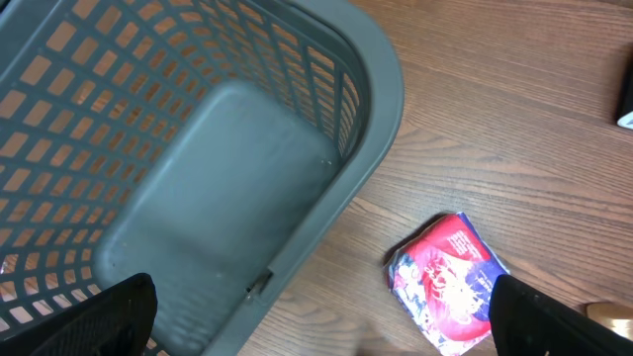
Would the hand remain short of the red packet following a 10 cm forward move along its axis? Yes
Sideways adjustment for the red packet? Right: 15.0 cm
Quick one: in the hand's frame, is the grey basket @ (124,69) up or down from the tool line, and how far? Up: 2.7 cm
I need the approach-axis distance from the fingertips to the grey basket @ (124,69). 28.6 cm
